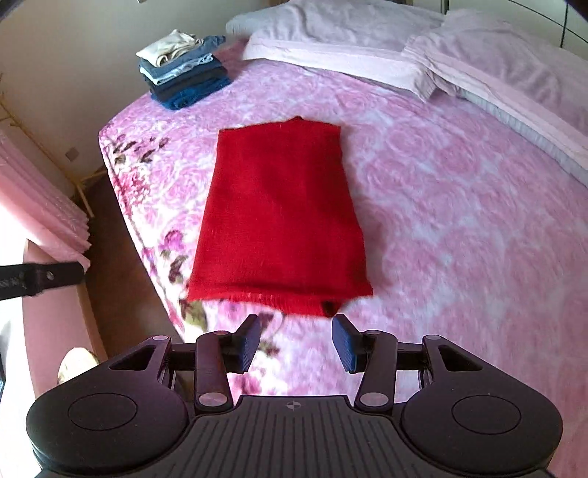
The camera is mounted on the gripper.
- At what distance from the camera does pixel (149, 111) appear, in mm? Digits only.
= 846
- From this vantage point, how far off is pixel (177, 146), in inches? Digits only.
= 26.6
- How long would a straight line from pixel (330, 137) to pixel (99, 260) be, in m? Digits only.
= 1.419
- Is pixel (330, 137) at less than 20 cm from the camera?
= no
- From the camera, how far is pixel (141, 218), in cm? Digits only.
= 56.6
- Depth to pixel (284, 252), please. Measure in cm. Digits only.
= 40.6
